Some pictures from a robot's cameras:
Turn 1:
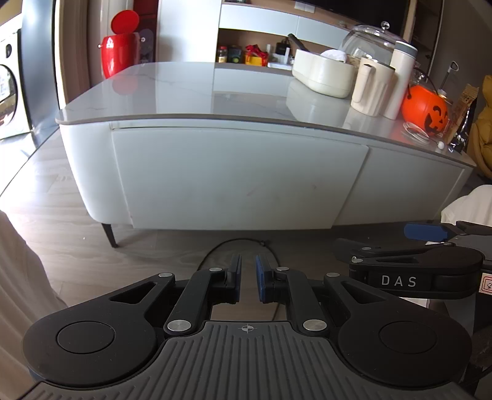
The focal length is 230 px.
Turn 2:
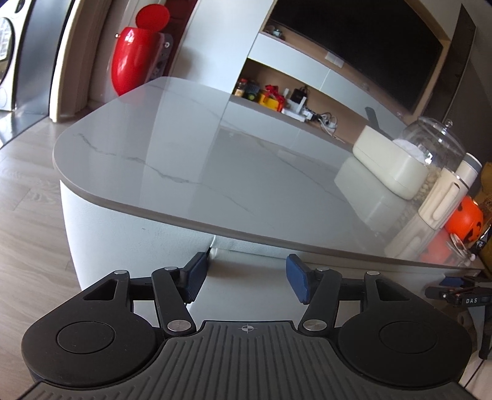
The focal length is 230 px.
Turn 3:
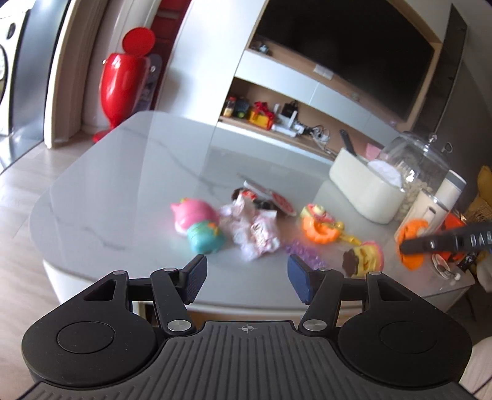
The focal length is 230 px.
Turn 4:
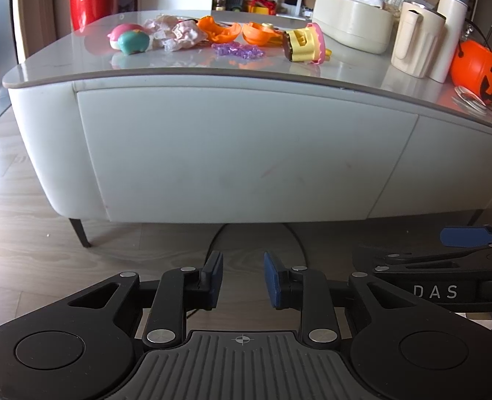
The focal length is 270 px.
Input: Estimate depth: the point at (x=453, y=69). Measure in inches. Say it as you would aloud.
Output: sixteen inches
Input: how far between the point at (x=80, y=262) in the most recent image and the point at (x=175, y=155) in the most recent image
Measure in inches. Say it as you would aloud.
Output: fourteen inches
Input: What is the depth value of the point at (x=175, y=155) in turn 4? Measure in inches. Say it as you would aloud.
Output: thirteen inches
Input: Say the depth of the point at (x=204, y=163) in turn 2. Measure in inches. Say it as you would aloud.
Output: eight inches
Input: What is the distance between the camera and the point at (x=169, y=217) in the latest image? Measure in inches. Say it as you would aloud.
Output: sixteen inches
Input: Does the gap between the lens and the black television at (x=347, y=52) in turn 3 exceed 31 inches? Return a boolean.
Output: true
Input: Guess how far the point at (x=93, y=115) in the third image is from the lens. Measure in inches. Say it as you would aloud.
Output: forty-five inches
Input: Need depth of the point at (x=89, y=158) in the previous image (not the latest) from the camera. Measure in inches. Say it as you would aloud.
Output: twelve inches
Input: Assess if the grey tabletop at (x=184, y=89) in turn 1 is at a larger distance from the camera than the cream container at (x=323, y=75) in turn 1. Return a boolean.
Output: false
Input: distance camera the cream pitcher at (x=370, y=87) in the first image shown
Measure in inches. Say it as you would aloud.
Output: sixteen inches
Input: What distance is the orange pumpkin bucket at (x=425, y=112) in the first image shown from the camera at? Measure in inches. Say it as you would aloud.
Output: seventeen inches
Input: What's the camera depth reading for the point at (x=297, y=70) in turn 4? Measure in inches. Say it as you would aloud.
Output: eleven inches
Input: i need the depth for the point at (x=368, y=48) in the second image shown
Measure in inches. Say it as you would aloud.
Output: fifty-three inches
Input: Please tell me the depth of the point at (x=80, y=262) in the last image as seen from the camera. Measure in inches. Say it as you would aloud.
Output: nineteen inches
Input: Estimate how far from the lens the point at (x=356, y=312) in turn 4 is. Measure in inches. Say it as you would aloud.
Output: three inches
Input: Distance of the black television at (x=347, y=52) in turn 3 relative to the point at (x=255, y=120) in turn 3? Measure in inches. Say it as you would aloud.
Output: thirty-seven inches
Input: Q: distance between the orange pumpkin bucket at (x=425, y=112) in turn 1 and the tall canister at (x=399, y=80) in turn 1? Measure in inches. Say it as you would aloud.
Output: four inches
